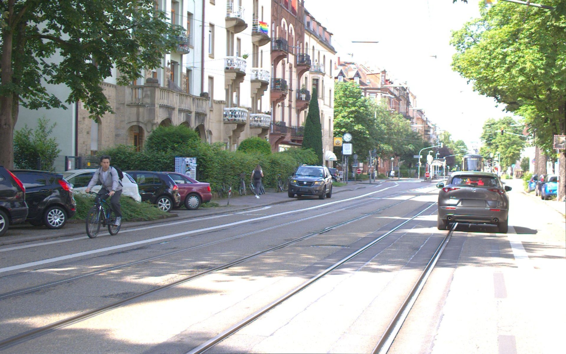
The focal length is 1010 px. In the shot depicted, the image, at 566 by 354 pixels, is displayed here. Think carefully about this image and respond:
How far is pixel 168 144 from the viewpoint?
45547mm

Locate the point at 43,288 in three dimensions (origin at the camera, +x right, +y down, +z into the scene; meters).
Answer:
(-2.87, 1.38, 12.21)

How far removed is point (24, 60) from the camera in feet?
92.3

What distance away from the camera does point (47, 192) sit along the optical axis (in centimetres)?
2456

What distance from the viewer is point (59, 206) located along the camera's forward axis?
24.6 meters

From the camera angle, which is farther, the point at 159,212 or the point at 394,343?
the point at 159,212

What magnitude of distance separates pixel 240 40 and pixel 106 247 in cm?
5342

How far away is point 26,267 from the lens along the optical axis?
15.1m

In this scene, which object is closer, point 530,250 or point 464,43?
point 530,250

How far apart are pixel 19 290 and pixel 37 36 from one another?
17.8 m

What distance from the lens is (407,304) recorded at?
11307 millimetres

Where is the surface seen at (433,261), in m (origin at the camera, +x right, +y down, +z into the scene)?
(2.52, 1.46, 16.74)

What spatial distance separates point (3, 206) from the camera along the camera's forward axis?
2162 centimetres

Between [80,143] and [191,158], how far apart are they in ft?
17.0

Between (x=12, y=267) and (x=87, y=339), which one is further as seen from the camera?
(x=12, y=267)

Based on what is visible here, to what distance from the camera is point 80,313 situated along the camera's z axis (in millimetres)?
10251

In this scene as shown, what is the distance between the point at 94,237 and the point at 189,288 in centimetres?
980

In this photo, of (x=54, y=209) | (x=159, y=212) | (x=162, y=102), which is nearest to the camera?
(x=54, y=209)

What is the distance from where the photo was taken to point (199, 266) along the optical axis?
15.4 metres

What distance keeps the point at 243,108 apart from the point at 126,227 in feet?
152

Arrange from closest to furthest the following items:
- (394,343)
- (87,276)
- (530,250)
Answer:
(394,343) → (87,276) → (530,250)

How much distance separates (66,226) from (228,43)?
1779 inches

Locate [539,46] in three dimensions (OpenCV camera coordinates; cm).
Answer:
(1272, -619, 4978)
